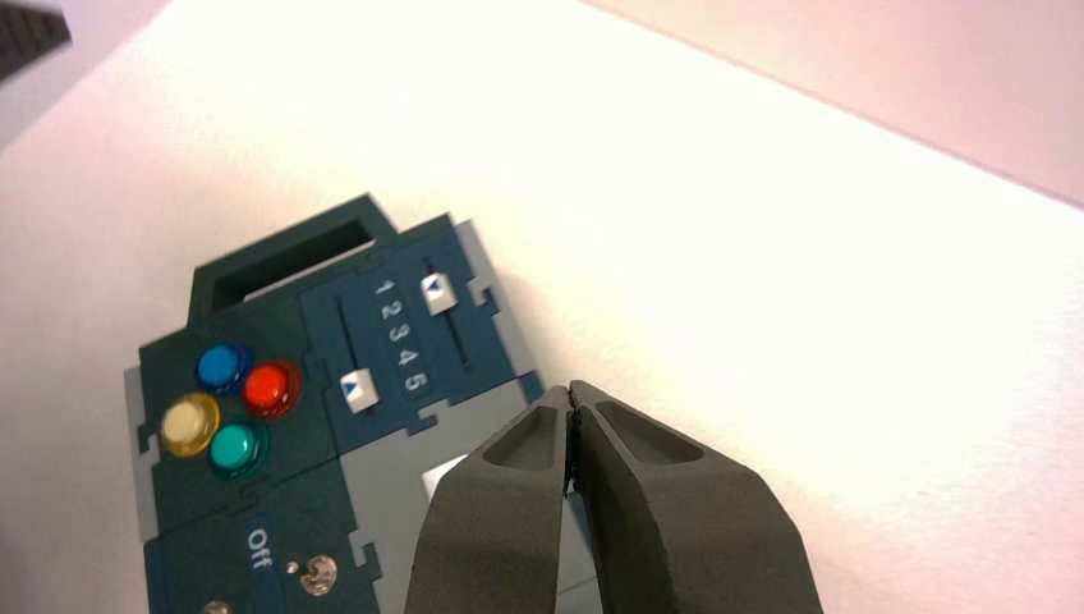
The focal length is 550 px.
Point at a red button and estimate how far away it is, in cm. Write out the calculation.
Location: (270, 386)
Edges: (258, 416), (282, 363)
Size in the image = √((282 − 258)² + (416 − 363)²) = 58 px
Actual size ≈ 3.0 cm
Distance = focal length × actual size / size in the image = 550 × 3.0 / 58 = 28.4 cm
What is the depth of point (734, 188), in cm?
39.5
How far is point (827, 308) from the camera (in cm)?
35.4
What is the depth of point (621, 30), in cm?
46.3
